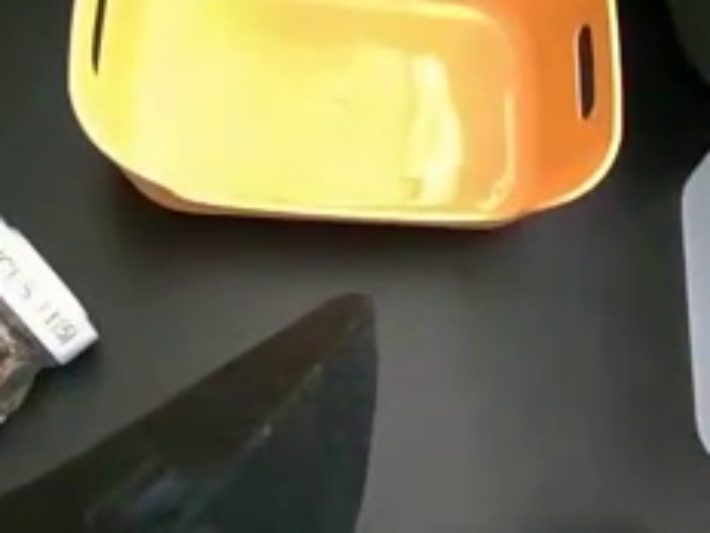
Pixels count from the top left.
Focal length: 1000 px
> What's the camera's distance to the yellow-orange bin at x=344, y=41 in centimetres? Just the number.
34.4
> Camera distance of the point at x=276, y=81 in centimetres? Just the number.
33.7
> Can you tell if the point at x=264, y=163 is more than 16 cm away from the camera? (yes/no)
yes
